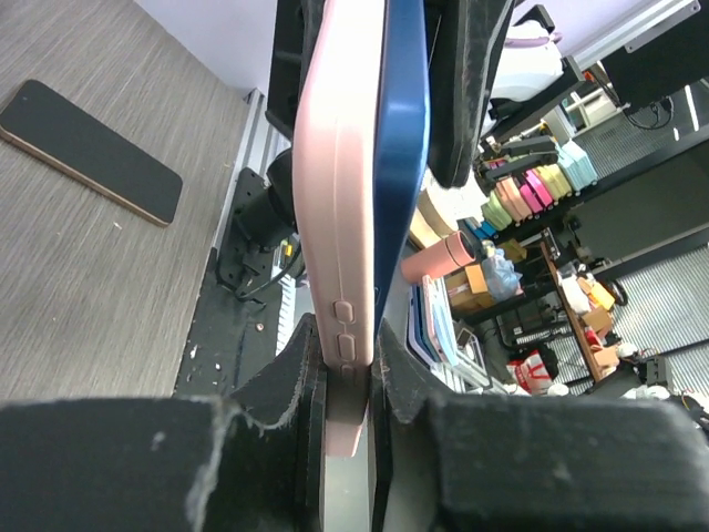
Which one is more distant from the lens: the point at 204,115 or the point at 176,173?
The point at 204,115
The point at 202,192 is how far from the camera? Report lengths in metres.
Roughly 0.515 m
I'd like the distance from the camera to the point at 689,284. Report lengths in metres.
Roughly 3.719 m
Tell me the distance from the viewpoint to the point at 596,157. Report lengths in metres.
Roughly 4.332 m
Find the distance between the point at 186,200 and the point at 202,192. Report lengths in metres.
Roughly 0.032 m
